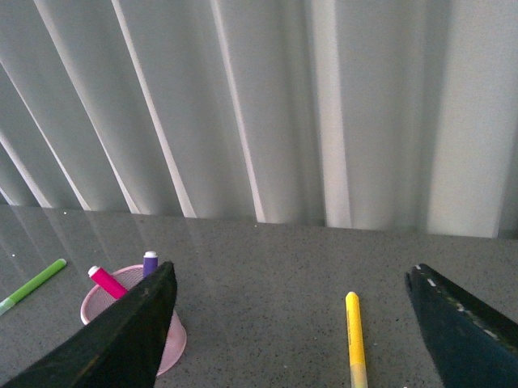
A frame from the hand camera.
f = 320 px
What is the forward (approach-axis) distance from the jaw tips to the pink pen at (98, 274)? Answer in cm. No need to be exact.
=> Approx. 19 cm.
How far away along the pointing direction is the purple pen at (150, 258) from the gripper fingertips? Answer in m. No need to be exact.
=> About 0.20 m.
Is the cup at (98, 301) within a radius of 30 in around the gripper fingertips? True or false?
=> True
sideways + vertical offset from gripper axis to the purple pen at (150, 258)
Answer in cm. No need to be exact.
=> It's 13 cm left and 17 cm down in the gripper's frame.
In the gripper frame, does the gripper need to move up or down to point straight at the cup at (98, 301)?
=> In the gripper's own frame, the vertical direction toward the cup at (98, 301) is down.
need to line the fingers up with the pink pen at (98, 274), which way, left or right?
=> Left.
